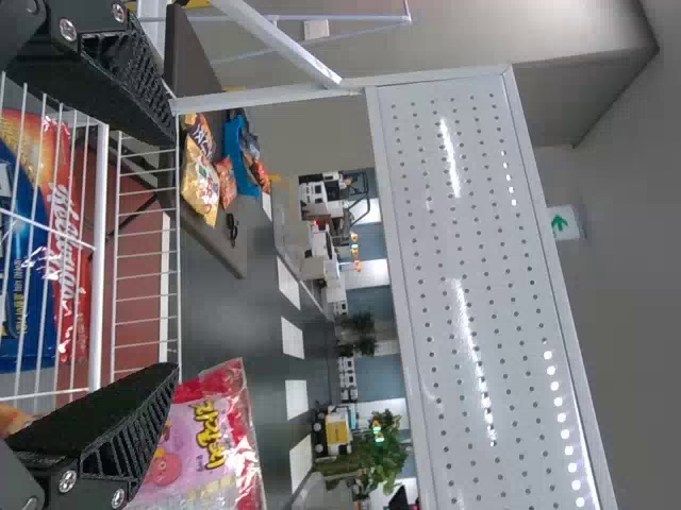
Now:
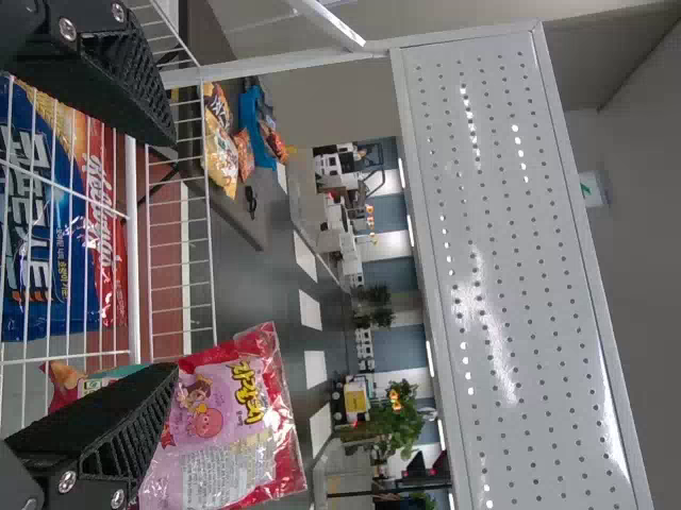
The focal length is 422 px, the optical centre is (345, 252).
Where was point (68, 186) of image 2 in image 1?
[30, 217]
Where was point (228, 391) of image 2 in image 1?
[189, 434]
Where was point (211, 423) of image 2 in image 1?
[168, 469]
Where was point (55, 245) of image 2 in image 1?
[12, 278]
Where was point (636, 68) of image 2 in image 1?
[608, 108]
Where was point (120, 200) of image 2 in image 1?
[87, 230]
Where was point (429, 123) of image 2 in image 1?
[403, 159]
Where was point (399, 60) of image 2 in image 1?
[374, 98]
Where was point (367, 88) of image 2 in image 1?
[351, 120]
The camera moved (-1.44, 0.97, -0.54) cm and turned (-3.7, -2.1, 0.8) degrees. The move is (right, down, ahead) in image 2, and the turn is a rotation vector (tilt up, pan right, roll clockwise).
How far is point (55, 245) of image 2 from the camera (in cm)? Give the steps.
Match in image 1: (12, 278)
Lens distortion: small
With the camera's turn undone = (12, 278) rotated by (3.7, 2.1, -0.8) degrees = (37, 255)
Disparity in x = 37 - 55 = -18 px
Pixels from centre = 37 - 345 = -308 px
Depth = (focal length × move right - pixels from centre × move ahead) / disparity = (422 × (-1.44) - (-308) × (-0.54)) / (-18) = (-607.68 - 166.32) / (-18) = -774 / (-18) = 43.0 cm
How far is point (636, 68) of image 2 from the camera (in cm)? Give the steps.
Match in image 1: (608, 108)
Lens distortion: small
With the camera's turn undone = (608, 108) rotated by (3.7, 2.1, -0.8) degrees = (635, 69)
Disparity in x = 635 - 636 = -1 px, too small to triangulate
Estimated depth ≈ 200.1 cm
